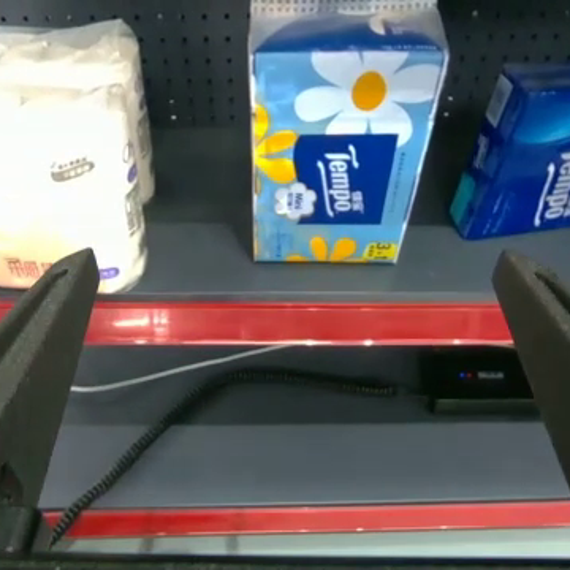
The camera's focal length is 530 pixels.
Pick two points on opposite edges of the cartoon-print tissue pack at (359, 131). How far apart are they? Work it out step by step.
Actual size ≈ 13.1 cm
Endpoints: (252, 131), (429, 131)
Size in pixels = 429 - 252 = 177 px
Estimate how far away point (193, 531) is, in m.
0.709
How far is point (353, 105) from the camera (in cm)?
37.4
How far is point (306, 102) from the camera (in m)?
0.372
